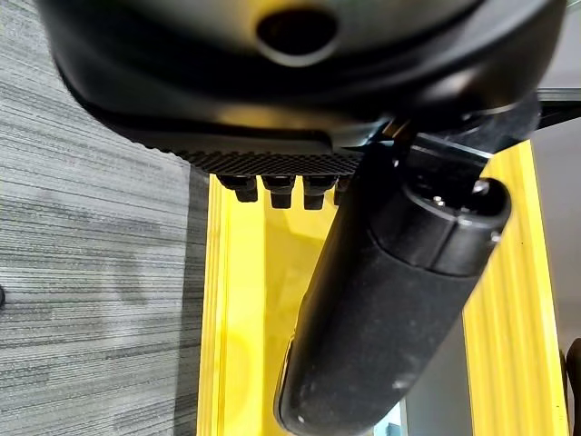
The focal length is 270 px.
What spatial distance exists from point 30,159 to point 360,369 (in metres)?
0.631

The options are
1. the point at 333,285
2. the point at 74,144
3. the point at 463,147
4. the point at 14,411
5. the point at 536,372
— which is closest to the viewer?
the point at 463,147

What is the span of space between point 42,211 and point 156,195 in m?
0.188

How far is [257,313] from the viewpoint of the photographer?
51.6cm

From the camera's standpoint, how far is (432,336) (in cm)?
7.9

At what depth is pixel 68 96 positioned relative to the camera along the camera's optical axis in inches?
20.03

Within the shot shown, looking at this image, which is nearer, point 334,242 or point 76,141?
point 334,242

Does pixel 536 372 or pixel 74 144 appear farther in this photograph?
pixel 74 144

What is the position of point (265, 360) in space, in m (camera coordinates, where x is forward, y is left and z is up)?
(0.513, 0.070, -0.241)

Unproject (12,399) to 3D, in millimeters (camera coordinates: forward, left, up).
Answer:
(413, 451, -261)

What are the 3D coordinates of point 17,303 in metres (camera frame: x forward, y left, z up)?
(0.432, 0.453, -0.116)

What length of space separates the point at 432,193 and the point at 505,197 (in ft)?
0.072

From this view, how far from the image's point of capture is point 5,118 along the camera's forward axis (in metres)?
0.444

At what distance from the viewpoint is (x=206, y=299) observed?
0.492 metres

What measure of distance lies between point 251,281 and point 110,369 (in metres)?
0.308

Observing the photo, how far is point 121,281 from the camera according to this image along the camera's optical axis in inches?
21.23

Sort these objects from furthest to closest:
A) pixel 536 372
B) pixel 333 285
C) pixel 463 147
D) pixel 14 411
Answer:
pixel 14 411 > pixel 536 372 > pixel 333 285 > pixel 463 147

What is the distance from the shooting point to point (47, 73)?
1.609 ft

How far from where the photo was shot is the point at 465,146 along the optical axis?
0.198ft

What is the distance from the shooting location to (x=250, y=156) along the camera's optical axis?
3.09 inches

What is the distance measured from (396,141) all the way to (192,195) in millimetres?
662

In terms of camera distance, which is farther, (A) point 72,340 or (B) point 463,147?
(A) point 72,340

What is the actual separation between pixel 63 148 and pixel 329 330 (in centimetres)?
62.9
